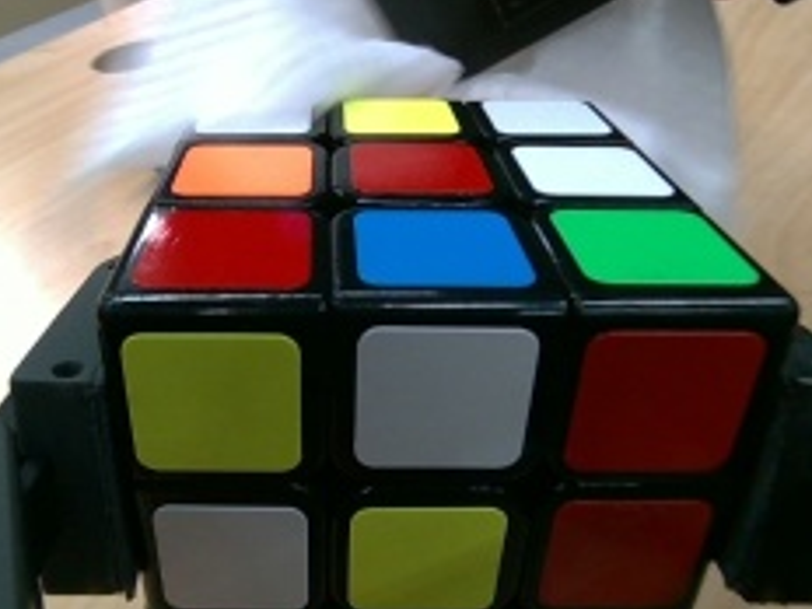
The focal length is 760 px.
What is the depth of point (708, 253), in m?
0.071
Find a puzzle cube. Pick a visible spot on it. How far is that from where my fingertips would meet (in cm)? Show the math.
Where the fingertips would meet: pixel (388, 300), depth ~ 11.2 cm
Puzzle cube: pixel (439, 393), depth ~ 6.8 cm
Ahead = object depth - fingertip depth = 6.8 - 11.2 = -4.4 cm
Right of the fingertips ~ 0.1 cm
Down from the fingertips ~ 0.8 cm
Total distance = sqrt(ahead**2 + right**2 + down**2) = sqrt((-4.4)**2 + 0.1**2 + 0.8**2) = 4.5 cm
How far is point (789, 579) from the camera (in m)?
0.076
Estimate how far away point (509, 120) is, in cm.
9.8
